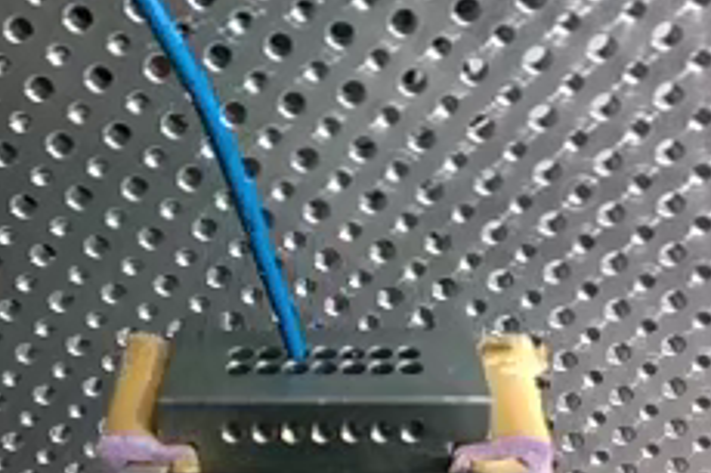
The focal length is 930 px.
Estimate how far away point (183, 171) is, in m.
0.320
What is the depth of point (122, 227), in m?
0.329
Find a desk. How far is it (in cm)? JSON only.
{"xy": [659, 146], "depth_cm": 31.4}
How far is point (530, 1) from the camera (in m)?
0.293
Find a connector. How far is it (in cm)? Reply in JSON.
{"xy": [323, 400], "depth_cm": 11.1}
